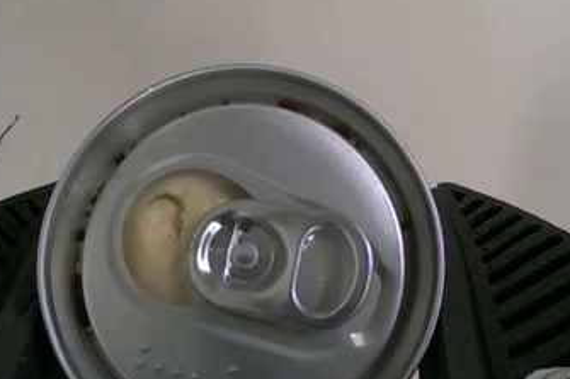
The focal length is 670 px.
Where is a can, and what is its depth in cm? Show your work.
Pixel: (242, 255)
Edge pixels: (38, 268), (443, 268)
Apparent size = 443 - 38 = 405 px
True size ≈ 5.8 cm
Distance = focal length · true size / apparent size = 670 · 5.8 / 405 = 9.6 cm
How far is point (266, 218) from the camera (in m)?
0.096
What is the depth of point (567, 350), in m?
0.082
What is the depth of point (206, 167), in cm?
10.2
